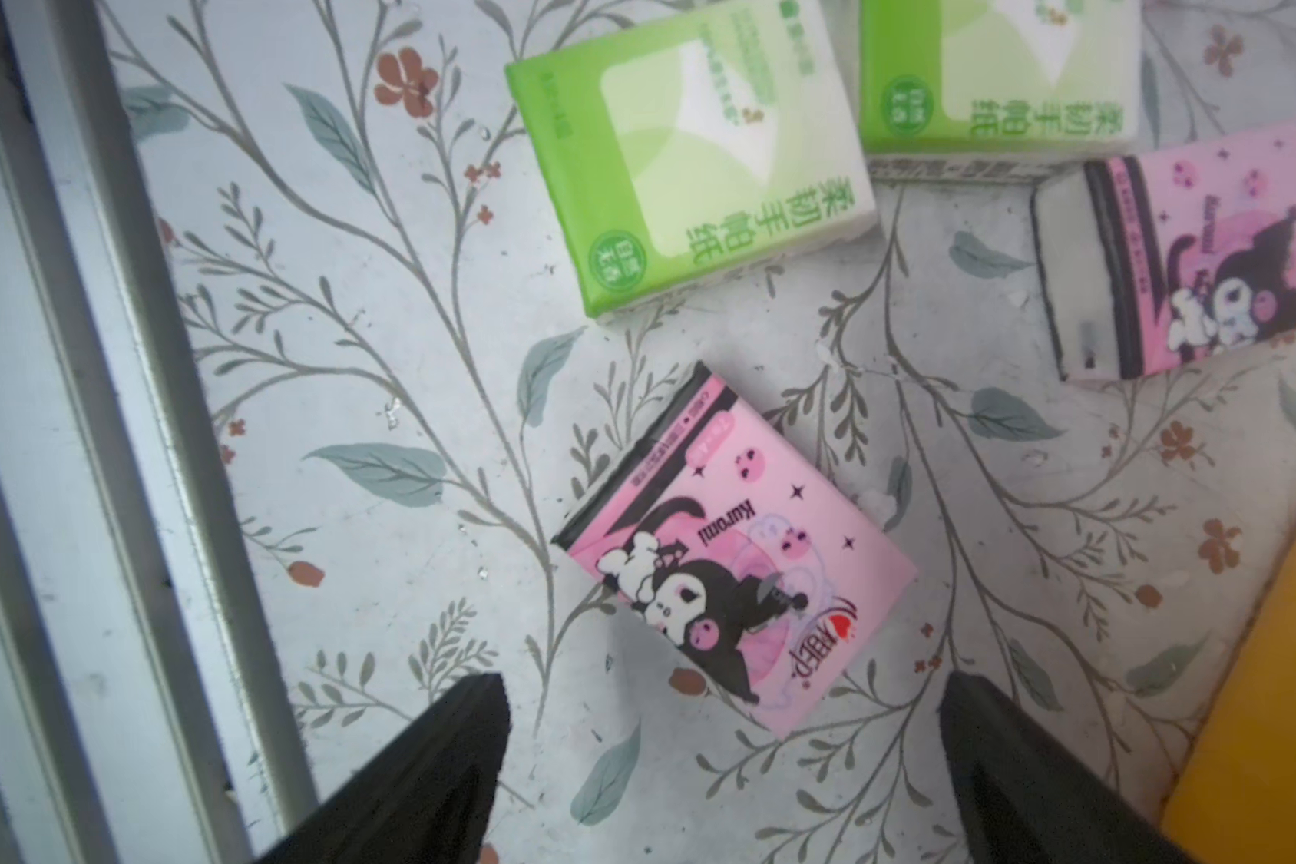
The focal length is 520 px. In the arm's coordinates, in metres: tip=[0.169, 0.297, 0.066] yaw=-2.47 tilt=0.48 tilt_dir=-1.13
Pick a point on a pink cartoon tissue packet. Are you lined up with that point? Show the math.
Pink cartoon tissue packet: pixel (715, 531)
Going straight down, the gripper lands at: (711, 645)
Error right in the picture ≈ 0.001 m
Error up in the picture ≈ 0.026 m
Picture right, in the arm's axes = (cos(yaw), sin(yaw)) = (cos(-2.47), sin(-2.47)) = (-0.783, -0.622)
Picture up, in the arm's axes = (-sin(yaw), cos(yaw)) = (0.622, -0.783)
Move = error right × picture right + error up × picture up = 0.001 × (-0.783, -0.622) + 0.026 × (0.622, -0.783) = (0.015, -0.021) m
Target = tip + move = (0.169, 0.297) + (0.015, -0.021) = (0.184, 0.276) m
Distance to move = √(0.015² + (-0.021)²) = 0.026 m
Lined up (within 0.02 m)? 0.026 ≥ 0.02, so no
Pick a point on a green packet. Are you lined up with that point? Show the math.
Green packet: pixel (690, 124)
Going straight down, the gripper lands at: (711, 645)
Error right in the picture ≈ -0.007 m
Error up in the picture ≈ 0.110 m
Picture right, in the arm's axes = (cos(yaw), sin(yaw)) = (cos(-2.47), sin(-2.47)) = (-0.783, -0.622)
Picture up, in the arm's axes = (-sin(yaw), cos(yaw)) = (0.622, -0.783)
Move = error right × picture right + error up × picture up = -0.007 × (-0.783, -0.622) + 0.110 × (0.622, -0.783) = (0.074, -0.082) m
Target = tip + move = (0.169, 0.297) + (0.074, -0.082) = (0.243, 0.215) m
Distance to move = √(0.074² + (-0.082)²) = 0.110 m
Lined up (within 0.02 m)? 0.110 ≥ 0.02, so no
